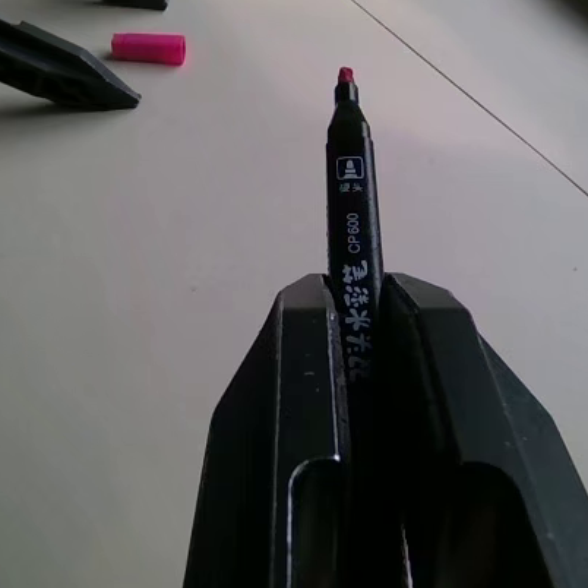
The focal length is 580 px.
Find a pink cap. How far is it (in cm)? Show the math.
Location: (130, 47)
Endpoints: (111, 45), (184, 51)
Size in pixels = sqrt((184 - 111)^2 + (51 - 45)^2) = 73 px
Physical size: about 3.5 cm
Depth = focal length * physical size / size in pixels = 580 * 3.5 / 73 = 27.8 cm
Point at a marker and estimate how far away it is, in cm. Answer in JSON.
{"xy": [356, 259], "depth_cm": 9.2}
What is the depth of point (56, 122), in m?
0.248
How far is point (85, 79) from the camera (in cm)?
24.2
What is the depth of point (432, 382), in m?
0.064
